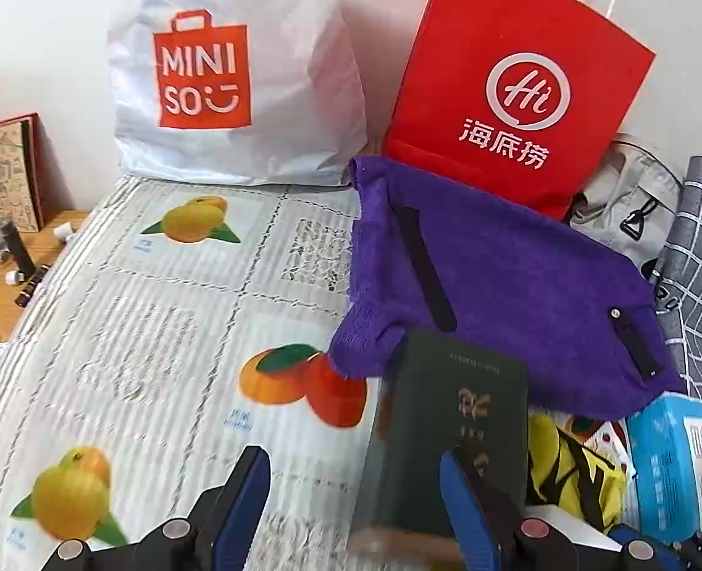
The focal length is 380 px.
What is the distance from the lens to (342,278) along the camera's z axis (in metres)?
0.303

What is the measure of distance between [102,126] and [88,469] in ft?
1.683

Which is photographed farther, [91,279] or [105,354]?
[91,279]

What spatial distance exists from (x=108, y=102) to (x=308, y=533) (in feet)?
1.938

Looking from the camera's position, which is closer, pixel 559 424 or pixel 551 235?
pixel 559 424

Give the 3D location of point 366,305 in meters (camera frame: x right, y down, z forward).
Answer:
(0.009, 0.012, 0.227)

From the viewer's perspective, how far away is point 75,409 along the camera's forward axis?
0.620ft

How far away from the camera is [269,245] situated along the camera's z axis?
312mm

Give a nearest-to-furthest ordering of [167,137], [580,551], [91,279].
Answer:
[580,551], [91,279], [167,137]

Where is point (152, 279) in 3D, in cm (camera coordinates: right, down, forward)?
(-15.3, -1.1, 26.8)

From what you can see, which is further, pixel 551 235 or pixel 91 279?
pixel 551 235

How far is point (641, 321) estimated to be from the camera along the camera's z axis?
0.339 meters

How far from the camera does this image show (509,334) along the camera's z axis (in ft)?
0.978

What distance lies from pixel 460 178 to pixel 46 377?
421mm

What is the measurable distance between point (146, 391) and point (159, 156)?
0.769 feet

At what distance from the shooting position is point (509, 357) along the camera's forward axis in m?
0.205

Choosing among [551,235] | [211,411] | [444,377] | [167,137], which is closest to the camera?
[444,377]

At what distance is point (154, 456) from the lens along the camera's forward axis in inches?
7.28

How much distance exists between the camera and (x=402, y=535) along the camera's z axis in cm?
13.2

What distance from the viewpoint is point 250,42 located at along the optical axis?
223mm

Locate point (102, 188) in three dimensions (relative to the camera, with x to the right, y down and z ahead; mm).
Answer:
(-420, -187, 537)

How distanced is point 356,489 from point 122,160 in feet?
1.280
